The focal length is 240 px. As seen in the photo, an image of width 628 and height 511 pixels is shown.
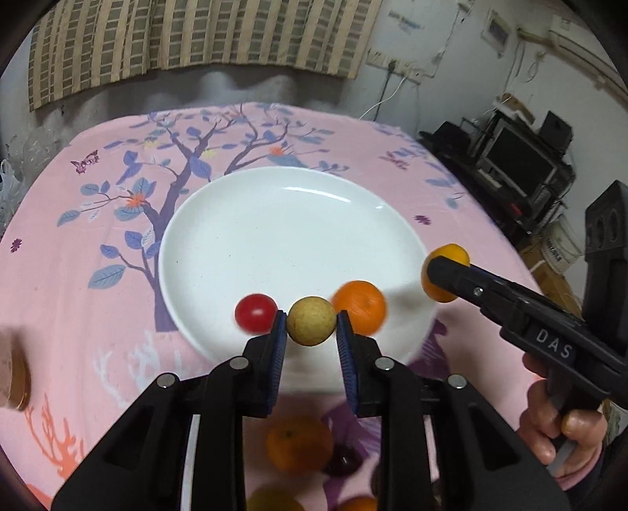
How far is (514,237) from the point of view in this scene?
2.497 feet

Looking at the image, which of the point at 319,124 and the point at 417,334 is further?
the point at 319,124

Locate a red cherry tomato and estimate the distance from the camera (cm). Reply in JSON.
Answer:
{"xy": [256, 312], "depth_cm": 16.1}

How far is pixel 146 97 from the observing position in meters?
0.62

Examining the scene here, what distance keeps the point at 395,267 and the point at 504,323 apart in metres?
0.17

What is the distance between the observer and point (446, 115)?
106.2 cm

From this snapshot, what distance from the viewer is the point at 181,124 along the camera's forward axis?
0.37 m

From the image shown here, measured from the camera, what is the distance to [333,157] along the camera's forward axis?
40.2 centimetres

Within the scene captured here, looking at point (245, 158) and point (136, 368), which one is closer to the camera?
point (136, 368)

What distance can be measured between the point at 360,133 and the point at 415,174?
0.576 feet

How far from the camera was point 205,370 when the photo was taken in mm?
151

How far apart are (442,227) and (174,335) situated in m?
0.38

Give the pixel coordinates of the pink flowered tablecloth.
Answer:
(79, 275)

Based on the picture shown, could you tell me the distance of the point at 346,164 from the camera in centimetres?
39.6

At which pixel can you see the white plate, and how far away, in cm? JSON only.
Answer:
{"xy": [283, 228], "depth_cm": 25.5}

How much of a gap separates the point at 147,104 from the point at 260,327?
3.355ft

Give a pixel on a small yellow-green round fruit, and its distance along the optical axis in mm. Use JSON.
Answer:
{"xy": [311, 320], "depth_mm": 110}

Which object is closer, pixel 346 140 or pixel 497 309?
pixel 497 309

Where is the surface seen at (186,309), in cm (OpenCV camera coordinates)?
(-9.0, 3.6, 15.6)

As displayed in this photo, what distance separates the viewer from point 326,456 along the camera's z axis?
0.11 m

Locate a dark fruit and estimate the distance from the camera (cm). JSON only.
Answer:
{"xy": [342, 464], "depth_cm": 12.7}

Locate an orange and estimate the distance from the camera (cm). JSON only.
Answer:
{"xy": [359, 306], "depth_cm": 17.1}

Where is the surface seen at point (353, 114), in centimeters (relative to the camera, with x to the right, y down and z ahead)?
(20.3, -68.8, 99.1)
